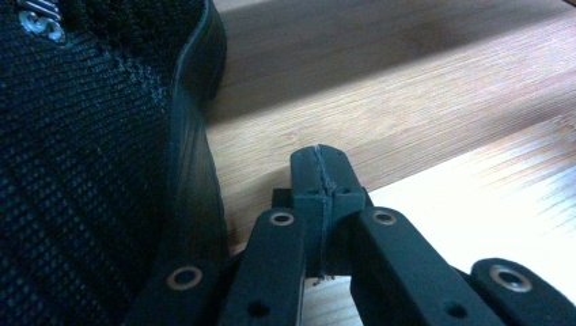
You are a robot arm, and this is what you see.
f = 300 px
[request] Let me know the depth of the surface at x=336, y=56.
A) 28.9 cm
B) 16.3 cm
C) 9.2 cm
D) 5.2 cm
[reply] B) 16.3 cm
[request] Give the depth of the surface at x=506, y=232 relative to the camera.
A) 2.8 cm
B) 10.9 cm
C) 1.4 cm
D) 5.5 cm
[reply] B) 10.9 cm
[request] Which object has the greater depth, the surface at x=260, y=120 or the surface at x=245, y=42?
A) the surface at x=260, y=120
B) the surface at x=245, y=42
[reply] B) the surface at x=245, y=42
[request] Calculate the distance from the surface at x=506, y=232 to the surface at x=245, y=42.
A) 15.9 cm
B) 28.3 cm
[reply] A) 15.9 cm
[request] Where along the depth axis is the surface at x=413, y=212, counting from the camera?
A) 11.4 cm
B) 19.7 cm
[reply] A) 11.4 cm
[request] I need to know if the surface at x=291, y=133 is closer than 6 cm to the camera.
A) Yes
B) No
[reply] B) No
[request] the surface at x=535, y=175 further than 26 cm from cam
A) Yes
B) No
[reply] B) No
